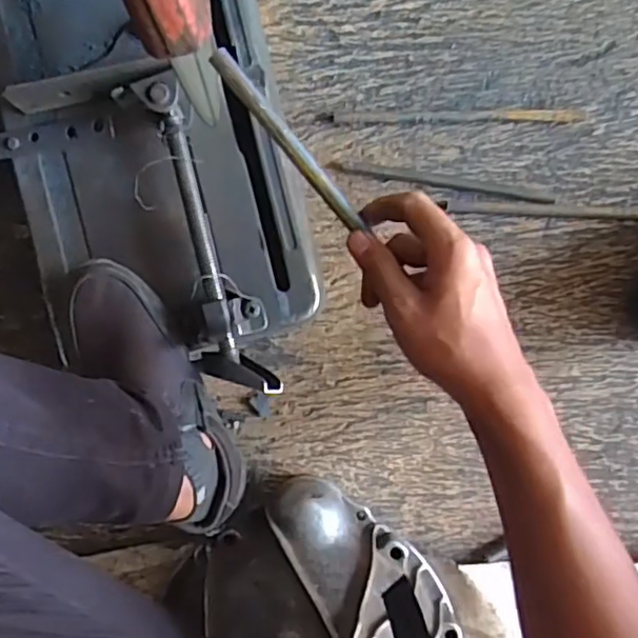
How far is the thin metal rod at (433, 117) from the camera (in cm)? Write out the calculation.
Edge pixels: (314, 117), (585, 116)
Real span ~ 28.0 cm
Span in pixels = sqrt((585 - 314)**2 + (117 - 116)**2) = 271 px
Focal length ~ 630 px
Depth = focal length * real span / span in pixels = 630 * 28.0 / 271 = 65.1 cm
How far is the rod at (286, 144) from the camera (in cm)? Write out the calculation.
Edge pixels: (212, 50), (358, 230)
Real span ~ 13.6 cm
Span in pixels = sqrt((358 - 212)**2 + (230 - 50)**2) = 232 px
Depth = focal length * real span / span in pixels = 630 * 13.6 / 232 = 36.9 cm
